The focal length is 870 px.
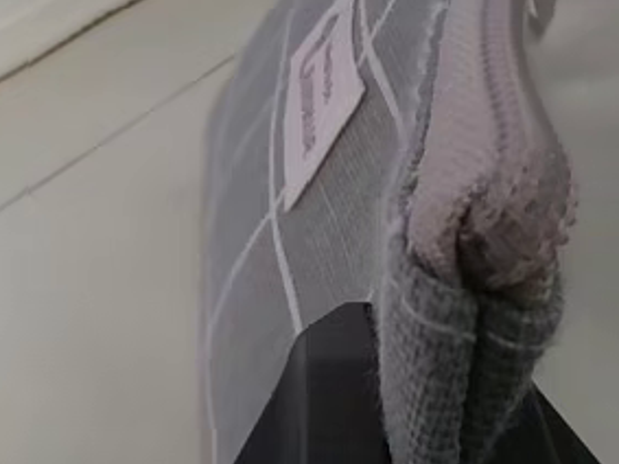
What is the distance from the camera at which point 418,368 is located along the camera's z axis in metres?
0.061

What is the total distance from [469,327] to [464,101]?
20mm

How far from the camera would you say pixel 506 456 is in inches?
2.55

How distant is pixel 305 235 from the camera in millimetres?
139

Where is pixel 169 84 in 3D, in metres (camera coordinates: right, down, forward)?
(-0.055, -0.058, 0.342)

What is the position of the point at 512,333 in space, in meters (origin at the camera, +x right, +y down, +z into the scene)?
(0.014, 0.007, 0.061)

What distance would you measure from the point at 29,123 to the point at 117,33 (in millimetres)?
72

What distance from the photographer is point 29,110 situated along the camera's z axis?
0.360m

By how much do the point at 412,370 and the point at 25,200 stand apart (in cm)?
26.4

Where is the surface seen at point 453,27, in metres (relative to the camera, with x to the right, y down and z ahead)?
(0.014, -0.019, 0.083)

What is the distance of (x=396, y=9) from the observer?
13.4 centimetres

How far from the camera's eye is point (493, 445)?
64 millimetres

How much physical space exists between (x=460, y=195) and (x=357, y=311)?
2.6cm

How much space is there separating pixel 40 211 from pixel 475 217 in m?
0.254

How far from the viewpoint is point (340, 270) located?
0.125m

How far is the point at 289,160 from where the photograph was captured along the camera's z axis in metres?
0.153

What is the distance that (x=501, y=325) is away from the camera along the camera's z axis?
60 millimetres
